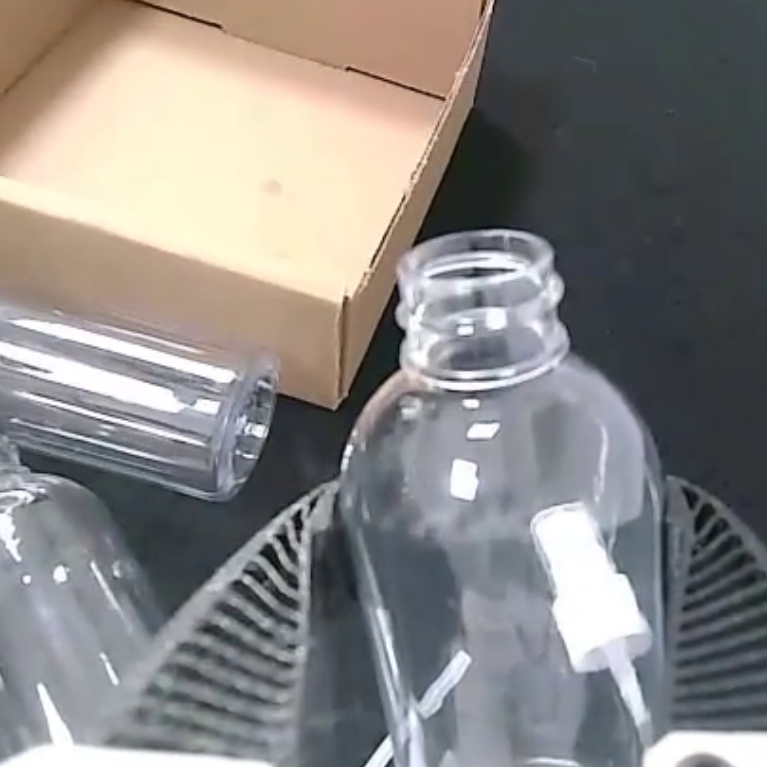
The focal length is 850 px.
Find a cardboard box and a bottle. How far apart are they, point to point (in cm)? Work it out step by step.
Cardboard box: pixel (184, 120), depth ≈ 29.9 cm
Bottle: pixel (500, 499), depth ≈ 10.5 cm
Difference across the image ≈ 14.9 cm
Depth difference = 29.9 − 10.5 = 19.4 cm
Distance = √(difference across the image² + depth difference²) = √(14.9² + 19.4²) = 24.5 cm
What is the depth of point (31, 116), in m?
0.290
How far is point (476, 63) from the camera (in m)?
0.297
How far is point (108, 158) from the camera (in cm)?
28.5
